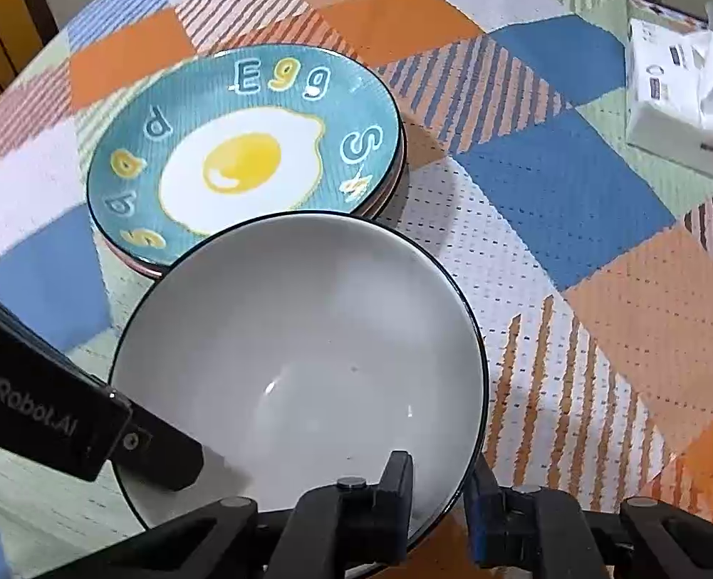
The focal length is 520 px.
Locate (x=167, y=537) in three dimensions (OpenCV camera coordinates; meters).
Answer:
(-0.032, 0.039, 0.076)

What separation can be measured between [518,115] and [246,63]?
0.681 ft

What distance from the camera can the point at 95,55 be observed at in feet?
1.532

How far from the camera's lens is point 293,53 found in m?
0.360

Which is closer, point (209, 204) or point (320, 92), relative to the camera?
point (209, 204)

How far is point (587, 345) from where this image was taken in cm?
28.3

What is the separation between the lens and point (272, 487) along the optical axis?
16.6cm

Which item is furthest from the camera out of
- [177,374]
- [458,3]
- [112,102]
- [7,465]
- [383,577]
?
[458,3]

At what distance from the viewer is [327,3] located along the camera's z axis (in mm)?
481

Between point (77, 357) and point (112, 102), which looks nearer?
point (77, 357)

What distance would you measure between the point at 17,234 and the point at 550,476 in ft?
1.320

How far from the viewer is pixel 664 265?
1.011ft

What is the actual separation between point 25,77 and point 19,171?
16.8cm

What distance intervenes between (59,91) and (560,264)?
1.566 feet

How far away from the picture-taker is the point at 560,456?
250mm

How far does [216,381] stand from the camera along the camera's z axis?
17.7 centimetres

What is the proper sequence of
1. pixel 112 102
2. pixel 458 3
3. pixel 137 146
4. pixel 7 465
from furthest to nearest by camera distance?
pixel 458 3 > pixel 112 102 > pixel 137 146 > pixel 7 465

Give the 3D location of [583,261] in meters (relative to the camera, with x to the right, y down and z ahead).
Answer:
(0.140, -0.020, 0.312)

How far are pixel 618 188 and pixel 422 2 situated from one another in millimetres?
281

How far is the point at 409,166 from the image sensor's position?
0.357 metres

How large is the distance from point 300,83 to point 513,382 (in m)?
0.250

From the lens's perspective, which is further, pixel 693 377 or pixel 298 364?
pixel 693 377

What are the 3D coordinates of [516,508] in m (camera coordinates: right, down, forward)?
(0.030, 0.041, 0.092)
